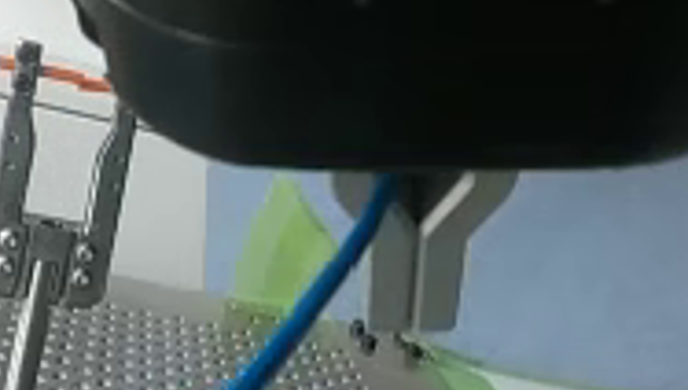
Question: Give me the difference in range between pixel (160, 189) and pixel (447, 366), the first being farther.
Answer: 45.3 cm.

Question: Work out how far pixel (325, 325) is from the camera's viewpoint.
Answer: 71.0 cm.

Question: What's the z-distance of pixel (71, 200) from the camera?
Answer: 113.0 cm.

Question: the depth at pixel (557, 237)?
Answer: 102.7 cm.

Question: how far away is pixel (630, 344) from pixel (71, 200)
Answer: 56.5 cm.

